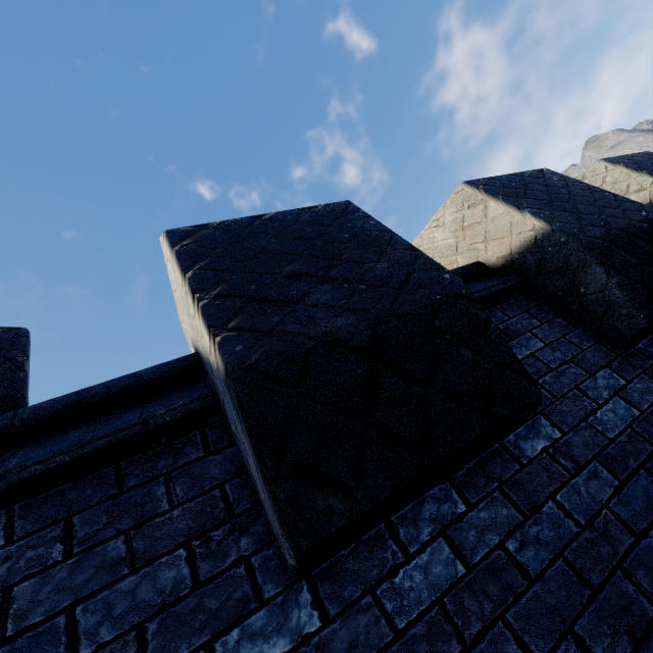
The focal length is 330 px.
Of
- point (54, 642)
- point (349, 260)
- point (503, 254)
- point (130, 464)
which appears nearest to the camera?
point (54, 642)

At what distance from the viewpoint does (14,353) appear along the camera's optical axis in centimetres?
210

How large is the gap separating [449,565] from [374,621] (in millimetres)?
353

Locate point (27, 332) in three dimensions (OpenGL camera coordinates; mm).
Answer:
(-2112, -40, -2303)

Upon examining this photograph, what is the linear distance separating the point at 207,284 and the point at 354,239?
93 cm

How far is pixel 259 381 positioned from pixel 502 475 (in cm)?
124

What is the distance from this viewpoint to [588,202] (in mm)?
2850

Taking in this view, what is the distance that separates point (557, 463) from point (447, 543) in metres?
0.75

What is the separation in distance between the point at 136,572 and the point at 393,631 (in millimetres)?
930

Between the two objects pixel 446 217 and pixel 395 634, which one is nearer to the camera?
pixel 395 634

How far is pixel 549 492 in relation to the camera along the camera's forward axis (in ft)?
4.98

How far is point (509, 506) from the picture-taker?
1455 mm

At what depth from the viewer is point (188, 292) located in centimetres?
154

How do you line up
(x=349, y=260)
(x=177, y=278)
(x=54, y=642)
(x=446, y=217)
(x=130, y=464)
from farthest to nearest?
(x=446, y=217)
(x=349, y=260)
(x=177, y=278)
(x=130, y=464)
(x=54, y=642)

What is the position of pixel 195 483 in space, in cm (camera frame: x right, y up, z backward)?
(-57, -68, -141)

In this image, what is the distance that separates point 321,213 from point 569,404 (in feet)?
6.31

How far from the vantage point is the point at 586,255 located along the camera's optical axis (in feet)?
7.54

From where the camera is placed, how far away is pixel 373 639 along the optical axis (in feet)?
3.62

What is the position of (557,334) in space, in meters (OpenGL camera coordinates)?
(1.66, -0.05, -2.34)

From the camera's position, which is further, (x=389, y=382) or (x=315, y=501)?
(x=389, y=382)

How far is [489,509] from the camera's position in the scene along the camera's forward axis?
1.44 m

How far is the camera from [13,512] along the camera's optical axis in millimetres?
1272

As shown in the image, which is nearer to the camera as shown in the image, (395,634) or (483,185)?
(395,634)
